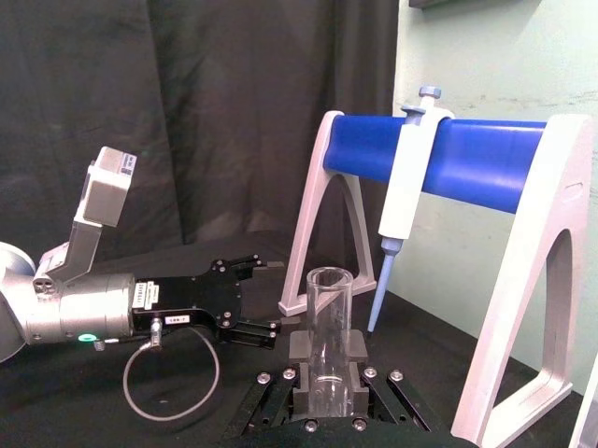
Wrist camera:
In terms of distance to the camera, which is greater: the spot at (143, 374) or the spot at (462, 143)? the spot at (143, 374)
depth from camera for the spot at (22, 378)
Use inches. 15.9 inches
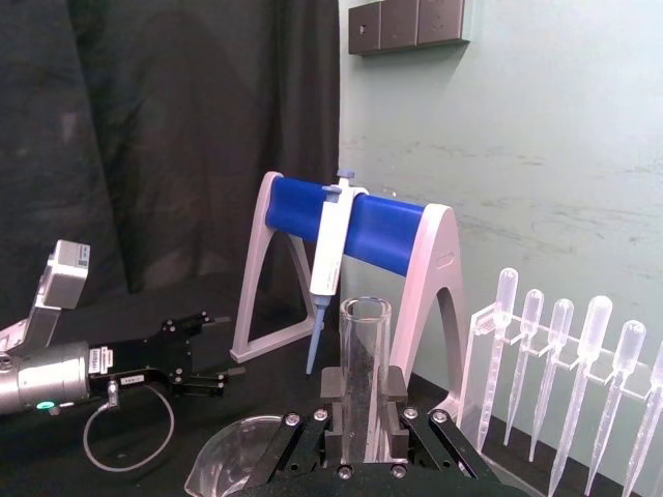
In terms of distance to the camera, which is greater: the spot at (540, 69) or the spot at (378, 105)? the spot at (378, 105)
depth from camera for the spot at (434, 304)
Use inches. 36.2 inches
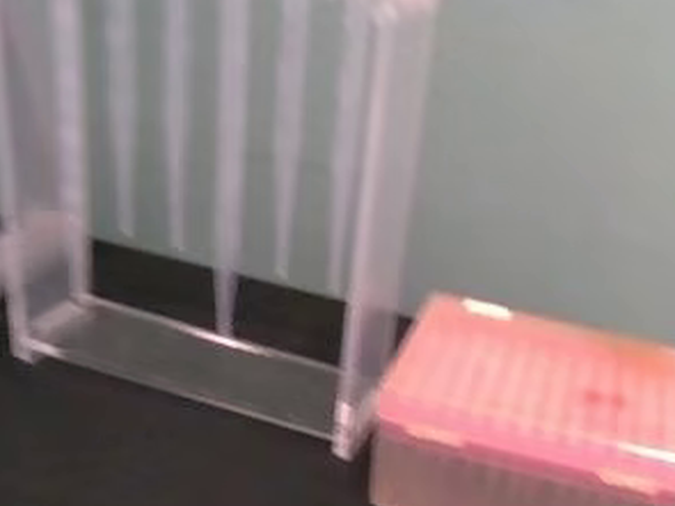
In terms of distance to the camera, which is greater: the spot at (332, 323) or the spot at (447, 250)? the spot at (447, 250)
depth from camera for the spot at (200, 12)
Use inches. 30.4 inches
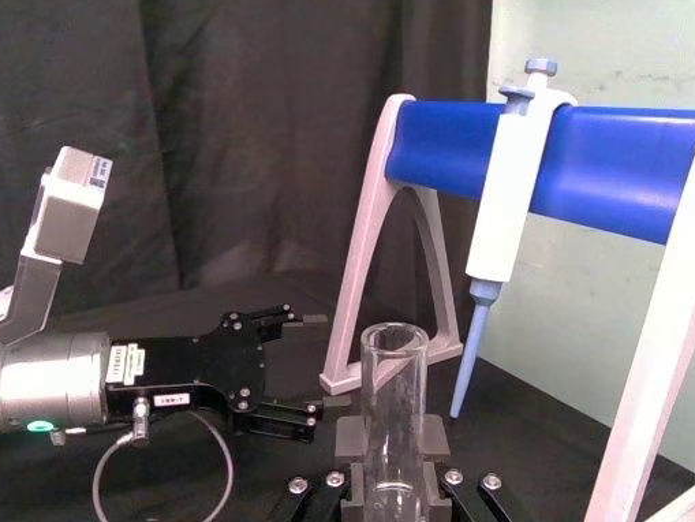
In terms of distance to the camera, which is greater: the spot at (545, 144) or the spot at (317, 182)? the spot at (317, 182)
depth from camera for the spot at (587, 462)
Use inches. 17.0 inches
